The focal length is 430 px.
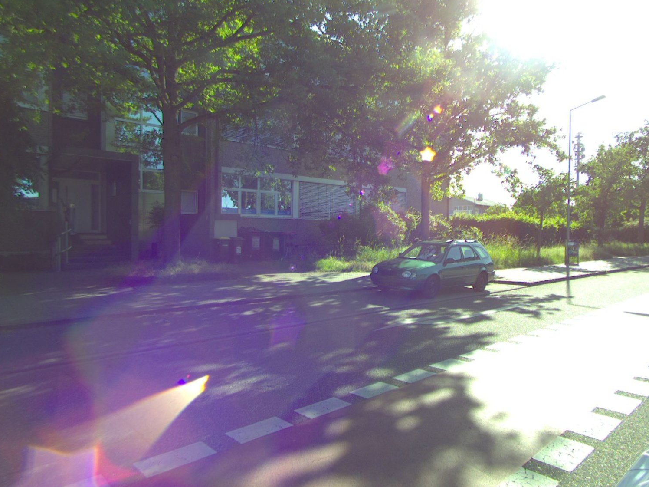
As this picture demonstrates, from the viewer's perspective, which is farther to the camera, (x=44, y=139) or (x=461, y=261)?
(x=44, y=139)

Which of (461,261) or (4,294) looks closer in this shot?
(4,294)

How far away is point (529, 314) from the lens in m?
8.59

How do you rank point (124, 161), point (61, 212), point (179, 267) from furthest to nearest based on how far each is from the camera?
point (124, 161), point (61, 212), point (179, 267)

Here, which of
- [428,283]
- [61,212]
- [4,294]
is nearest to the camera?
[4,294]

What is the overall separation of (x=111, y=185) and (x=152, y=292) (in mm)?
10272

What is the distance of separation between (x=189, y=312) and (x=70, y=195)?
12834mm

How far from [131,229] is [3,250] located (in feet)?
16.9

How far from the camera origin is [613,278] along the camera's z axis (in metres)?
16.1

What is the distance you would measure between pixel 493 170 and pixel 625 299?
41.1ft

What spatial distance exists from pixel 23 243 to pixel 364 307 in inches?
557

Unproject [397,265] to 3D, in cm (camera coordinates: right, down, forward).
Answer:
(182, 54, 1095)

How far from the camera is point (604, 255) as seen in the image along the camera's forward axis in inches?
1104

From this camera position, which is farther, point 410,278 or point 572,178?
point 572,178

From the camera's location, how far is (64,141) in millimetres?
17323

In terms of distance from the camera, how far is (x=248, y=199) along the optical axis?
28424mm

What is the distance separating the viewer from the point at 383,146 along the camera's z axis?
10.7 metres

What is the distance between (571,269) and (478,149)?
638 cm

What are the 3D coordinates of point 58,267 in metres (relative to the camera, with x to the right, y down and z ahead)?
(-8.78, 0.77, 13.95)

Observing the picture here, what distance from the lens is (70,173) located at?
57.8 feet

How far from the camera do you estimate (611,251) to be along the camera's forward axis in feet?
95.8

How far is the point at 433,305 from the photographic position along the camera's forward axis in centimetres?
984

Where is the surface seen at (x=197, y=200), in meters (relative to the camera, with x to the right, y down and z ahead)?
(-6.37, -2.06, 21.42)
